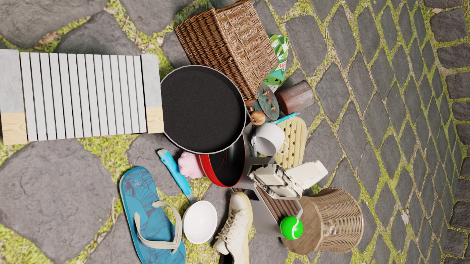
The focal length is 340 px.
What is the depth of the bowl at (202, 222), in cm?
88.3
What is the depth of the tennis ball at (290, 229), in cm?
95.3
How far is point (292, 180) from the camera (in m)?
0.839
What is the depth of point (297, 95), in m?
1.104
